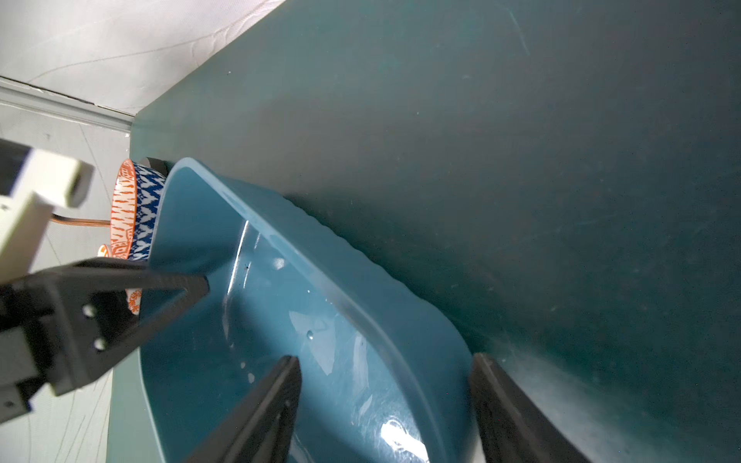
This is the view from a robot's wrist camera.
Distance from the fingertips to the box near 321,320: 9 cm.
